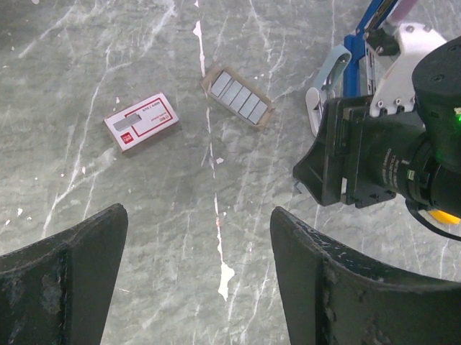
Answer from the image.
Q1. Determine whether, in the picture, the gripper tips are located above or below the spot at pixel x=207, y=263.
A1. above

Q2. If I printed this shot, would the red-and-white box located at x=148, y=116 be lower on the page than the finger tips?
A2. no

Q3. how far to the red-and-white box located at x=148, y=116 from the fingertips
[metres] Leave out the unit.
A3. 0.199

